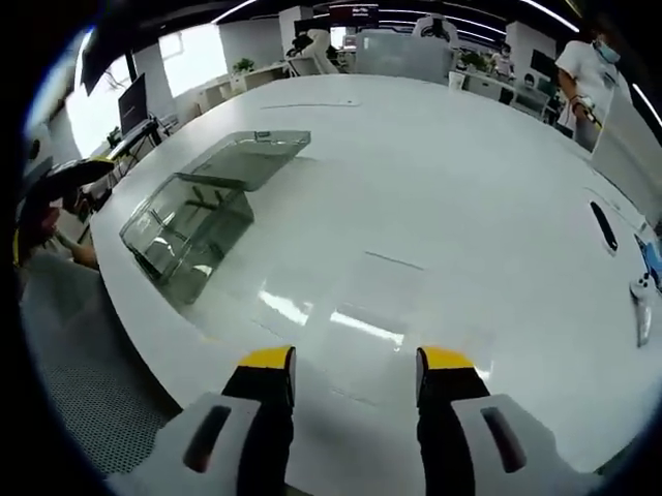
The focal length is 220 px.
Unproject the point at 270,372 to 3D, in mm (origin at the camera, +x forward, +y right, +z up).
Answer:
(77, -32, -50)

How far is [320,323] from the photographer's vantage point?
0.480 ft

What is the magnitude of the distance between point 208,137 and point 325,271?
1.694 feet

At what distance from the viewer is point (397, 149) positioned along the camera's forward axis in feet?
0.93

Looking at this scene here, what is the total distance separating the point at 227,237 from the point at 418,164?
238 millimetres

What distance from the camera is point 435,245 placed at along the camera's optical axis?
0.18 meters

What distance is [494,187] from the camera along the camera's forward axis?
0.751 ft

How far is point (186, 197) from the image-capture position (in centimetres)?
24.0

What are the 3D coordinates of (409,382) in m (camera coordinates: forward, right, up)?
(0.118, 0.039, -0.083)

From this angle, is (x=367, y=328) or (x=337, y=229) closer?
(x=367, y=328)

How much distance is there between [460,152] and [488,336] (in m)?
0.28

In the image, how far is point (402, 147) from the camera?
28.8cm

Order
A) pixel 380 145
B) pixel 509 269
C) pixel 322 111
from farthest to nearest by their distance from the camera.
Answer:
pixel 322 111 > pixel 380 145 > pixel 509 269

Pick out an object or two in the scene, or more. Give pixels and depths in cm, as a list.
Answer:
- white counter [467, 186]: 22.9 cm

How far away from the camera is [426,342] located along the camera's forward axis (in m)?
0.13

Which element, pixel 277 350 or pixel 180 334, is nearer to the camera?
pixel 277 350

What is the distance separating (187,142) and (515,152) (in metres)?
0.81

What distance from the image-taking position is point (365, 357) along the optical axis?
131 mm
